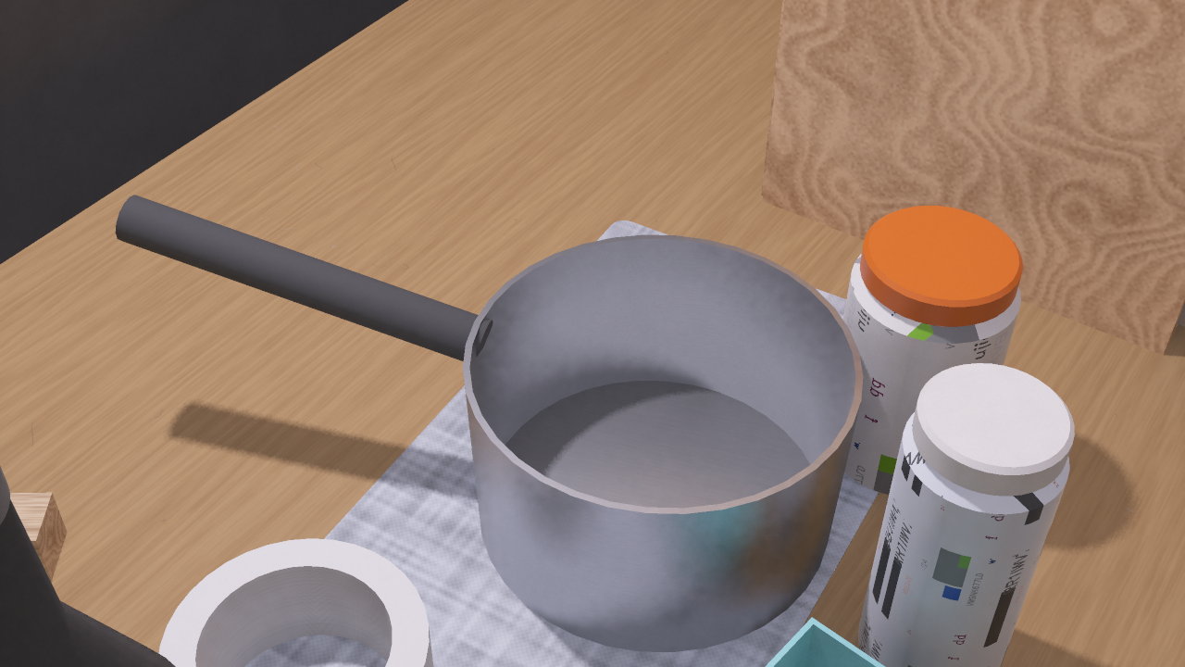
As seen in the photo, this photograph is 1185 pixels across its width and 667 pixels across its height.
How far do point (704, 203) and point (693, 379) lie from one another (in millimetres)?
158

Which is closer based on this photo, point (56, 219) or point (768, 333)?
point (768, 333)

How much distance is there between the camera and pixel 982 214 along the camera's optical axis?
2.498 ft

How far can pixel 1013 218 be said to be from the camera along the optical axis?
2.466 ft

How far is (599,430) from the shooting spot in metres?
0.699

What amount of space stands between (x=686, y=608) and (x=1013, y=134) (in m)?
0.309

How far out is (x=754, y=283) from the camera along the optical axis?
0.664 m

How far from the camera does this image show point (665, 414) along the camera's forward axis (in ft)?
2.321

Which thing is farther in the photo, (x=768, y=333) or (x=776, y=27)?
(x=776, y=27)

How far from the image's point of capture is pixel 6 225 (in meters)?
0.906

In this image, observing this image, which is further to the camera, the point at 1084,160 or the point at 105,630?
the point at 1084,160

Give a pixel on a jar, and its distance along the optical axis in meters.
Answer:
(923, 318), 0.596 meters

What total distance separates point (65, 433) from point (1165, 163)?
0.554m

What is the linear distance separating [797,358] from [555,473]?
12.7cm

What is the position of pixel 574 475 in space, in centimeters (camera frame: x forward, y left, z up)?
(67.7, 0.9, -6.8)

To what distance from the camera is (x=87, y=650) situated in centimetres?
33.6

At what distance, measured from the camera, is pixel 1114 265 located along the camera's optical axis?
73.4 centimetres

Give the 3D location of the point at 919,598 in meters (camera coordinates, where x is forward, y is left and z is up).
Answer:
(0.546, -0.126, -0.102)
